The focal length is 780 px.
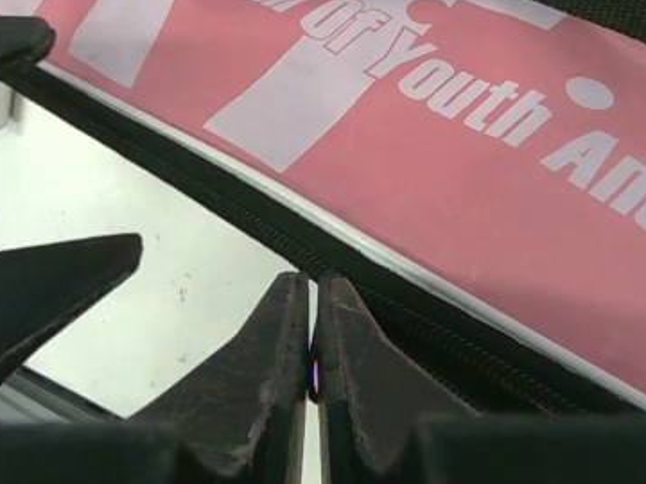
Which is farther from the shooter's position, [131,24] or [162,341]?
[162,341]

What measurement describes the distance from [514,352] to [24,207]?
1.943 feet

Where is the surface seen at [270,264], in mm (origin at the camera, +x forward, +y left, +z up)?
(435, 29, -12)

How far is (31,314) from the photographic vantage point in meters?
0.23

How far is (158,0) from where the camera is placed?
0.24 m

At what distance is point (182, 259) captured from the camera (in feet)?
1.63

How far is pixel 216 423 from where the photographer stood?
7.9 centimetres

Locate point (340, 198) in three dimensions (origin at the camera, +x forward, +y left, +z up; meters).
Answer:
(0.192, -0.004, 0.011)

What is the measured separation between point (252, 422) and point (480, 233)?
119 mm

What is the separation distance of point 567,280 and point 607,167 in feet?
0.13

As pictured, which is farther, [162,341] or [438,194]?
[162,341]

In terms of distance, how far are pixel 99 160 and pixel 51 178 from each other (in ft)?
0.28

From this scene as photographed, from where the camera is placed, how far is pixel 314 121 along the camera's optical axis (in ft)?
0.69

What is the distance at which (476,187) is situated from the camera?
195 mm

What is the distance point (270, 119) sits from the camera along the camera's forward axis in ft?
0.69

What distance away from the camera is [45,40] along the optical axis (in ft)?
0.60

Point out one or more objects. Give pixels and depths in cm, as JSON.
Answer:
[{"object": "pink SPORT cover", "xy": [576, 158], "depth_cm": 20.2}]

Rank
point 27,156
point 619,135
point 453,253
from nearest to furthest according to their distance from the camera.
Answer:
1. point 453,253
2. point 619,135
3. point 27,156
